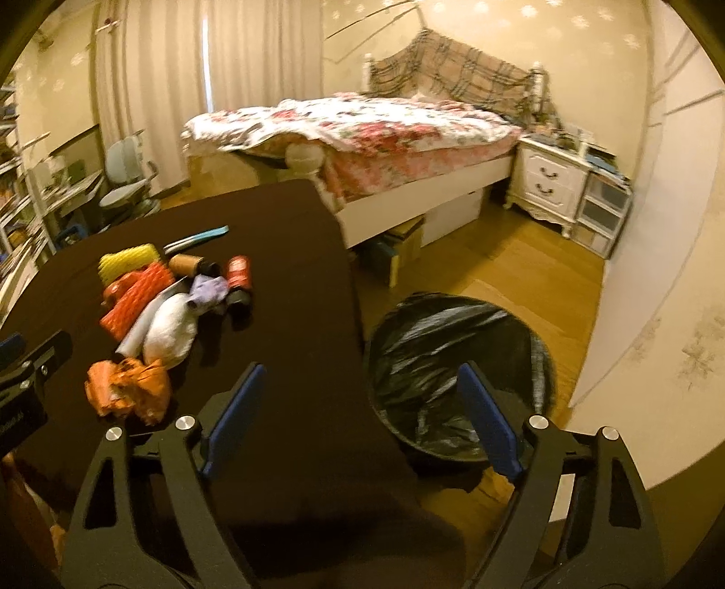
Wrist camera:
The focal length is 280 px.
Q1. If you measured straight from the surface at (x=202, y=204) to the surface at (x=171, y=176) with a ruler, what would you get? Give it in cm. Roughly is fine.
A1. approx. 254 centimeters

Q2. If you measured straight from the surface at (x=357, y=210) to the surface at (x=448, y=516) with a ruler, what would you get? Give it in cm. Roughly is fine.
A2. approx. 93 centimeters

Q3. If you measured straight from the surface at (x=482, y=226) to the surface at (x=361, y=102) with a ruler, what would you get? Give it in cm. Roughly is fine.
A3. approx. 130 centimeters

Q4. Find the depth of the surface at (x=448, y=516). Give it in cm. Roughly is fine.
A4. approx. 52 centimeters

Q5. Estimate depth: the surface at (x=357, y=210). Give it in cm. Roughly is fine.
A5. approx. 86 centimeters

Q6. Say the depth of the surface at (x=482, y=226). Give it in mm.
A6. approx. 1555 millimeters

